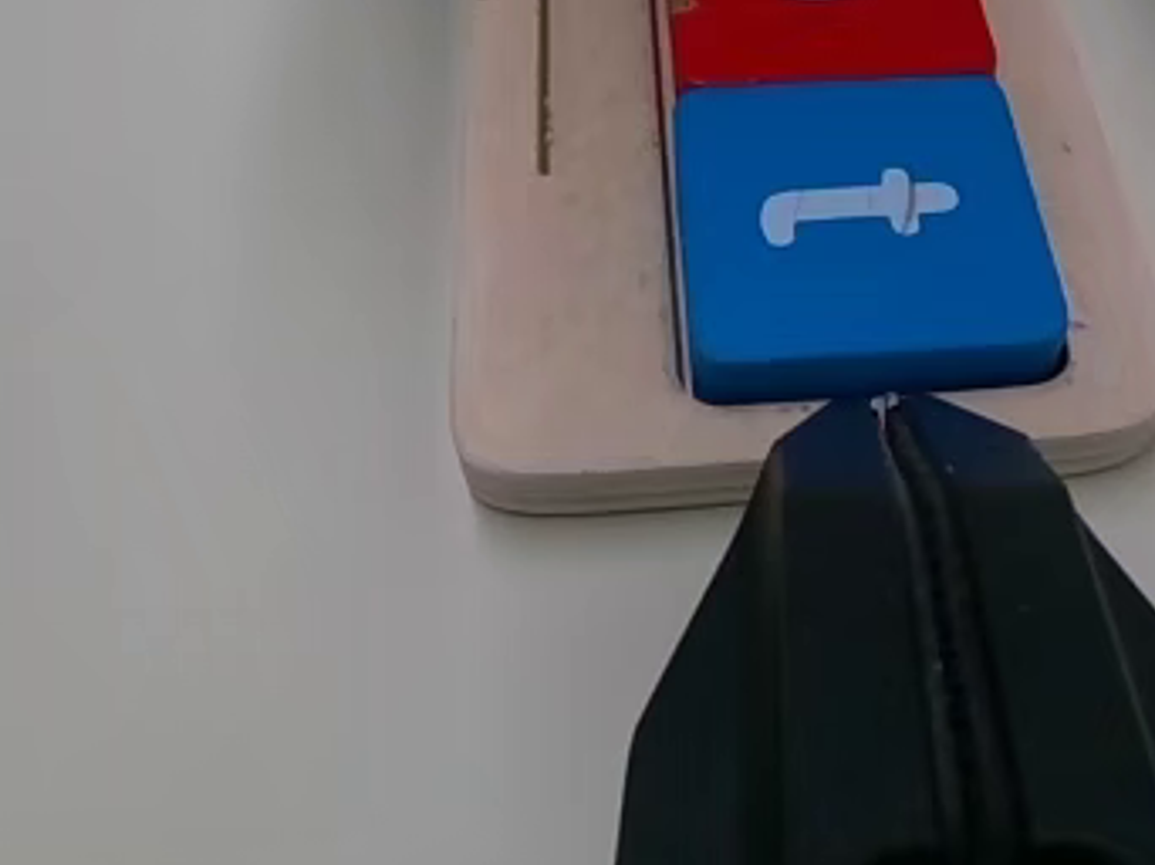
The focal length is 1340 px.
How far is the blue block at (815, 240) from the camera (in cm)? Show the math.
True span ≈ 3.3 cm
Edges: (680, 249), (1041, 226)
Apparent span = √((1041 − 680)² + (249 − 226)²) = 362 px
Distance from the camera = focal length × true span / apparent span = 1340 × 3.3 / 362 = 12.2 cm
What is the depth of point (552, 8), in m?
0.147
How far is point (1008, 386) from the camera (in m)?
0.117
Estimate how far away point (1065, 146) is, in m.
0.136
